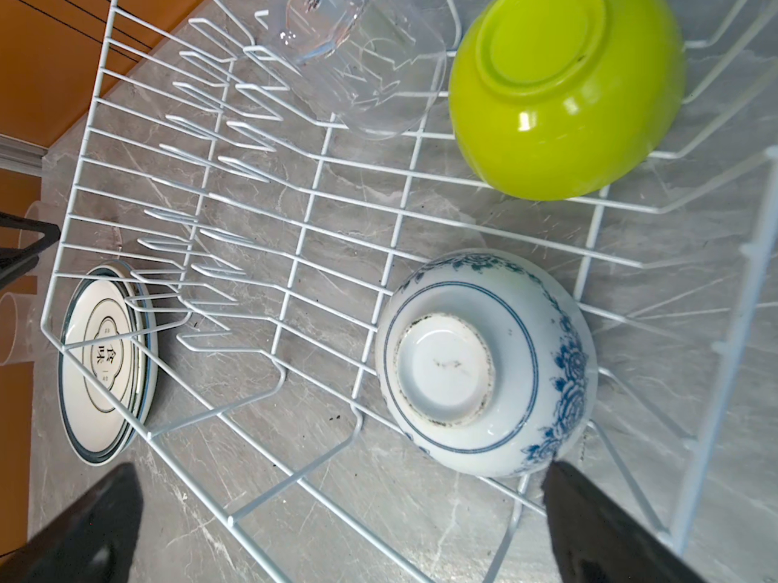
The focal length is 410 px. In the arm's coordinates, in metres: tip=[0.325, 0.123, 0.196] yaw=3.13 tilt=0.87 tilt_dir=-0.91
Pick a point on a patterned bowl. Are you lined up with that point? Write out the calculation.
Patterned bowl: pixel (486, 359)
Where the gripper would land if lowered straight down: (477, 410)
Offset right in the image: about 0.005 m
Offset up in the image: about 0.021 m
Image right, in the arm's axes = (cos(yaw), sin(yaw)) = (cos(3.13), sin(3.13)) = (-1.000, 0.012)
Image up, in the arm's axes = (-sin(yaw), cos(yaw)) = (-0.012, -1.000)
Move = offset right * image right + offset up * image up = 0.005 * (-1.000, 0.012) + 0.021 * (-0.012, -1.000) = (-0.005, -0.021) m
Goal = tip + move = (0.325, 0.123) + (-0.005, -0.021) = (0.320, 0.102) m
Length of the move = sqrt((-0.005)^2 + (-0.021)^2) = 0.022 m
Lined up (within 0.02 m)? 0.022 >= 0.02, so no
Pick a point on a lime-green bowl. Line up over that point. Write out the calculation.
Lime-green bowl: pixel (567, 82)
Where the gripper would land if lowered straight down: (477, 410)
Offset right in the image: about 0.047 m
Offset up in the image: about 0.128 m
Image right, in the arm's axes = (cos(yaw), sin(yaw)) = (cos(3.13), sin(3.13)) = (-1.000, 0.012)
Image up, in the arm's axes = (-sin(yaw), cos(yaw)) = (-0.012, -1.000)
Move = offset right * image right + offset up * image up = 0.047 * (-1.000, 0.012) + 0.128 * (-0.012, -1.000) = (-0.049, -0.127) m
Goal = tip + move = (0.325, 0.123) + (-0.049, -0.127) = (0.276, -0.004) m
Length of the move = sqrt((-0.049)^2 + (-0.127)^2) = 0.136 m
Lined up before the move (within 0.02 m)? 0.136 >= 0.02, so no
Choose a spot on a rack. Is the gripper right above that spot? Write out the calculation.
Rack: pixel (204, 145)
Where the gripper would land if lowered straight down: (477, 410)
Offset right in the image: about -0.315 m
Offset up in the image: about 0.223 m
Image right, in the arm's axes = (cos(yaw), sin(yaw)) = (cos(3.13), sin(3.13)) = (-1.000, 0.012)
Image up, in the arm's axes = (-sin(yaw), cos(yaw)) = (-0.012, -1.000)
Move = offset right * image right + offset up * image up = -0.315 * (-1.000, 0.012) + 0.223 * (-0.012, -1.000) = (0.312, -0.227) m
Goal = tip + move = (0.325, 0.123) + (0.312, -0.227) = (0.637, -0.104) m
Length of the move = sqrt(0.312^2 + (-0.227)^2) = 0.386 m
Lined up (within 0.02 m)? 0.386 >= 0.02, so no
